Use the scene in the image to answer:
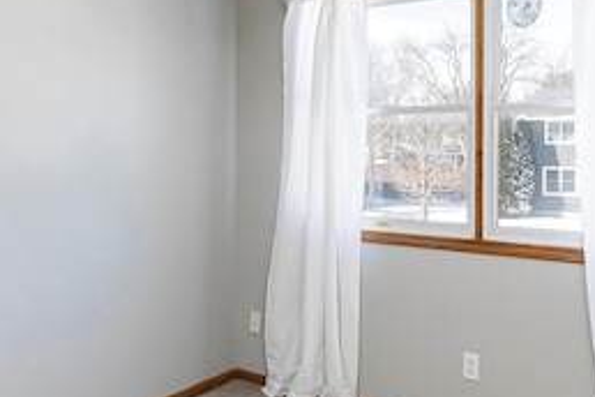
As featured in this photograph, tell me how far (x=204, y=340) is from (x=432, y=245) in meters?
1.34

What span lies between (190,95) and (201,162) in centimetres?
36

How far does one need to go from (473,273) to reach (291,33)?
4.90 feet

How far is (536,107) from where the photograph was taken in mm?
3236

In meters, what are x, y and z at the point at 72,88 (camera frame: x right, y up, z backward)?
(-0.98, 0.48, -3.08)

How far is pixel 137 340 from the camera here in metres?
3.51

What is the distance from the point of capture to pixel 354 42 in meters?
3.56

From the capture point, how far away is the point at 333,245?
12.0 feet

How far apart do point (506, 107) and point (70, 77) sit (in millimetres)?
1915

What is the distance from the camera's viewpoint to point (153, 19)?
3.50 metres

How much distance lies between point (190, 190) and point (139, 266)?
0.52m

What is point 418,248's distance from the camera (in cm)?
351

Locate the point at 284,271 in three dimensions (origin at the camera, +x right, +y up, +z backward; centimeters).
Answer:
(-8, -37, -381)

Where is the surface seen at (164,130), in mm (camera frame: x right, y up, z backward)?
(-671, 343, -3606)

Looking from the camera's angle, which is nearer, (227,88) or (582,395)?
(582,395)

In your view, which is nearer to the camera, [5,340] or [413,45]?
[5,340]

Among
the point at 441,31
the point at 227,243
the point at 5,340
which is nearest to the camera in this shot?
the point at 5,340

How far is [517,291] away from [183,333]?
166 cm

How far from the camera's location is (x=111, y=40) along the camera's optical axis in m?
3.27

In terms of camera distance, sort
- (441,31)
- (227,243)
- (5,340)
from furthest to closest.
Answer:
(227,243)
(441,31)
(5,340)

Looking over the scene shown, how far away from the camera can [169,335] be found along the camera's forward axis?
371 cm

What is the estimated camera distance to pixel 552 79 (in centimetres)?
320

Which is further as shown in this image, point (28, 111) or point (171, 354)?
point (171, 354)
